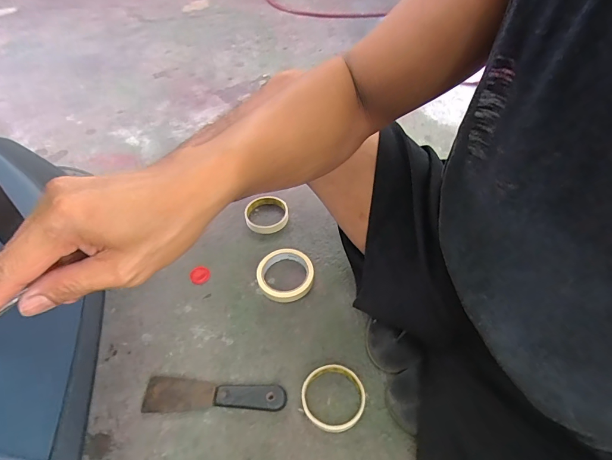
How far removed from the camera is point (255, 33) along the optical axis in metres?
1.25

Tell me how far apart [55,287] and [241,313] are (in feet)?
1.25

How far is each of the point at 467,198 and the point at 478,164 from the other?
0.04m

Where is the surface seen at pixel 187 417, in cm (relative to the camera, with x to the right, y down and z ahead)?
(-16.1, 25.5, 48.9)

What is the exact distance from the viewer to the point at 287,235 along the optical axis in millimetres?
687

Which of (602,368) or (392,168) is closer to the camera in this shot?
(602,368)

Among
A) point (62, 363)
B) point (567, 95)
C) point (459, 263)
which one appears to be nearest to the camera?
point (567, 95)

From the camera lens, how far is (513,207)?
0.28 metres

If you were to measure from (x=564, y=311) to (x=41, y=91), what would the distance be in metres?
1.30

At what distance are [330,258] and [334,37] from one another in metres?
0.94

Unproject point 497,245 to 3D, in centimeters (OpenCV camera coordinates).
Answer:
(16.2, 1.3, 30.3)

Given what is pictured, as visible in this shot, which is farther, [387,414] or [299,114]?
[387,414]

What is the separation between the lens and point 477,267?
0.33 meters

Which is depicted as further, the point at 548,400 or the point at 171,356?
the point at 171,356

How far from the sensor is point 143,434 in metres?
0.48

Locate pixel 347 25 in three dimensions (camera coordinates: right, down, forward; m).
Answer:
(0.150, -0.741, 1.298)

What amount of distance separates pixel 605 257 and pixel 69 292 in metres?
0.34

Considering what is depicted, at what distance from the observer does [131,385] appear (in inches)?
20.59

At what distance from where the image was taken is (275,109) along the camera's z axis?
1.017 ft

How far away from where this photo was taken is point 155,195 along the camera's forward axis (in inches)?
9.17

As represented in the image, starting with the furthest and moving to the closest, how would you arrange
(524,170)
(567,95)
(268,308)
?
(268,308)
(524,170)
(567,95)

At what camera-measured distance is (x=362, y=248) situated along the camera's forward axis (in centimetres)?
51.3

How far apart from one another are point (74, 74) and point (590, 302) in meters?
1.36
